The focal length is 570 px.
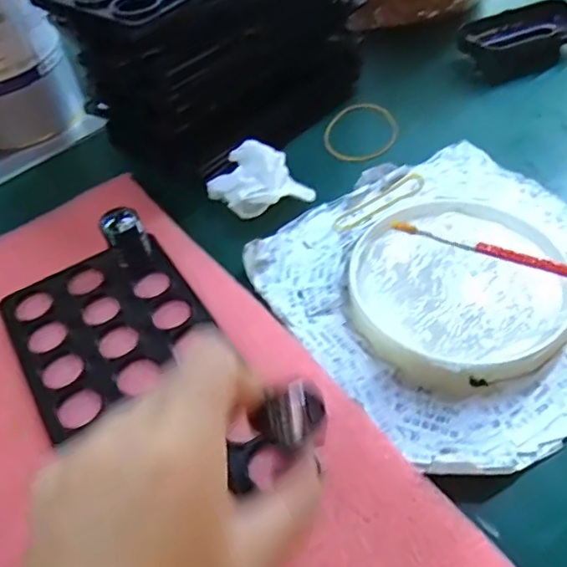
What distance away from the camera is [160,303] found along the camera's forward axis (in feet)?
1.07

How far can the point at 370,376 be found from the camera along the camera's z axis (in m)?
0.30

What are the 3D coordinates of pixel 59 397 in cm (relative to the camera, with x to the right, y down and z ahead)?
(-11.4, 5.8, 29.2)

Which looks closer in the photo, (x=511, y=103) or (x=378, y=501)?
(x=378, y=501)

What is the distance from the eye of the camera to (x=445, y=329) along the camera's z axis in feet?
0.98

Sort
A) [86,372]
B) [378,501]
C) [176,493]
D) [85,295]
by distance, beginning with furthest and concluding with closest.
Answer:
[85,295] > [86,372] > [378,501] > [176,493]

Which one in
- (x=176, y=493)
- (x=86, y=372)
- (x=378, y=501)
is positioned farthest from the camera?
(x=86, y=372)

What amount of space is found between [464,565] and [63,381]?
0.21m

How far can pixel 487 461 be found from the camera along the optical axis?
261 millimetres

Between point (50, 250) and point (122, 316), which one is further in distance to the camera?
point (50, 250)

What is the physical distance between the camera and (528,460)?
0.857 feet

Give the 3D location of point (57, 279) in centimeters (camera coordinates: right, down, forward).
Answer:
(-13.7, -0.2, 34.4)

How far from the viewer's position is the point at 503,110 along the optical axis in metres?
0.45

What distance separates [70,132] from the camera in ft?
1.67

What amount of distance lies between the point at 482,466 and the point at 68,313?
0.770 ft

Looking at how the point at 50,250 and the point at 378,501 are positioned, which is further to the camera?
the point at 50,250

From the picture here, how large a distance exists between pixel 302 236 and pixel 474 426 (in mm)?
157

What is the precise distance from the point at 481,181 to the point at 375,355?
161 millimetres

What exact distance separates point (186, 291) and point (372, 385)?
119 mm

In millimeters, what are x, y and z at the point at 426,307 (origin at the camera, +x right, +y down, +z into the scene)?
(78, 13, 310)

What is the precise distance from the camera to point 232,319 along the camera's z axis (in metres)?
0.32

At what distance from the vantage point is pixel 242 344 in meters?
0.30

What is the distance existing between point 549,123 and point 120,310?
342 millimetres
